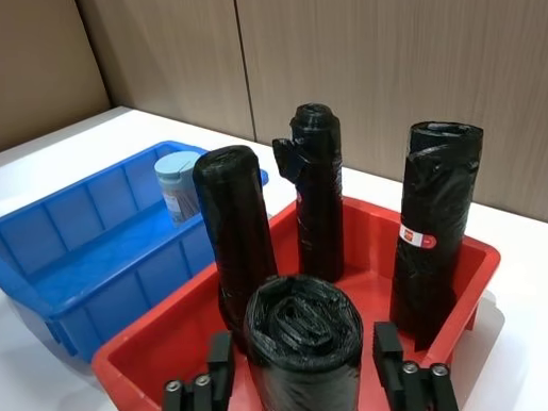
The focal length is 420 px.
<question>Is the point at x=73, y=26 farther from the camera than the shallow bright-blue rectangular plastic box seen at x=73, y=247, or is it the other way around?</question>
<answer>point at x=73, y=26</answer>
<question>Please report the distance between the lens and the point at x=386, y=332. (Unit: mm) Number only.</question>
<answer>149</answer>
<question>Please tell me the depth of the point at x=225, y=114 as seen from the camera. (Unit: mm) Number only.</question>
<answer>694</answer>
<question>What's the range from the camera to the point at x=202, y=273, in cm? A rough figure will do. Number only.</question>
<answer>32</answer>
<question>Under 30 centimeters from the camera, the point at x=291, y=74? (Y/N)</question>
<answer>N</answer>
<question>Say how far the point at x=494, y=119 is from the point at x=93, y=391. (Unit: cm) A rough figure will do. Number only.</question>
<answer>44</answer>
